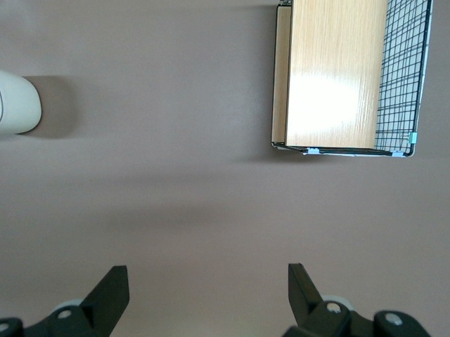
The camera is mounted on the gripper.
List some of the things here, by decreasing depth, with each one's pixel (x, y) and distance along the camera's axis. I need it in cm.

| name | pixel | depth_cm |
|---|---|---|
| light wooden board | [281, 67] | 58.7 |
| white cylindrical container | [20, 111] | 53.9 |
| light wooden board | [337, 45] | 44.9 |
| black wire basket | [408, 22] | 39.8 |

